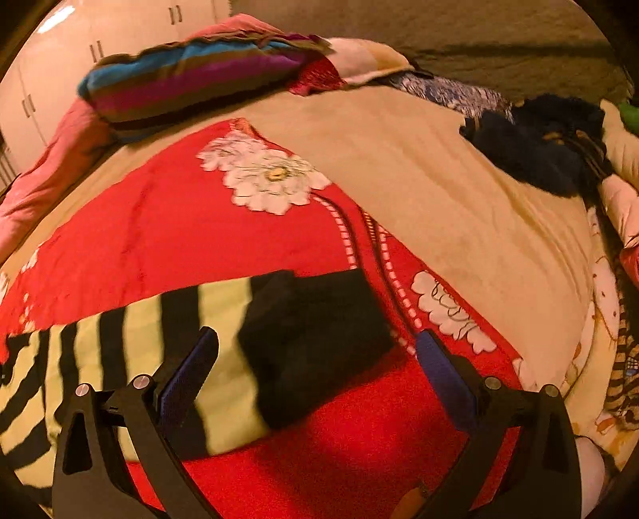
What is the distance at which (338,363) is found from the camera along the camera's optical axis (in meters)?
0.13

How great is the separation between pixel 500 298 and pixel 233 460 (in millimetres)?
242

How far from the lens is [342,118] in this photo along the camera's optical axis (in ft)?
1.22

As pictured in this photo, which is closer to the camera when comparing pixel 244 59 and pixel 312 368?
pixel 312 368

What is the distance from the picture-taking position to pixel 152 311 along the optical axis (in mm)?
171

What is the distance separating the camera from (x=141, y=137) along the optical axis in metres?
0.45

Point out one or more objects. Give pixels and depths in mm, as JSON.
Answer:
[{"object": "striped pillow", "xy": [192, 80], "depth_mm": 371}, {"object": "beige sheet", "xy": [459, 200], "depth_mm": 242}, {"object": "black cuff", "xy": [316, 339], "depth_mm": 140}]

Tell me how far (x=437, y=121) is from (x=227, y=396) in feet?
1.71

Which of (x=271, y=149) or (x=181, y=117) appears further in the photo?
(x=181, y=117)

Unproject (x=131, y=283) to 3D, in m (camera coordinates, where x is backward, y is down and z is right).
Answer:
(-0.196, 0.021, -0.189)

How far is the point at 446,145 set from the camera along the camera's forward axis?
1.033 feet

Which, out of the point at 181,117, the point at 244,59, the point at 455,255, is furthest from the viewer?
the point at 181,117

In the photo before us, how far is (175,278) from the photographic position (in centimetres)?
19.6

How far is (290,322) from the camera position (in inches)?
5.58

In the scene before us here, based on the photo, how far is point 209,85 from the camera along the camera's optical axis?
1.324 ft

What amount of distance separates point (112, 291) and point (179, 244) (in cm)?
9.7

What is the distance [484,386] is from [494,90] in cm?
80.6

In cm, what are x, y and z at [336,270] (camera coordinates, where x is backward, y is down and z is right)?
(-19.6, 0.7, 1.5)
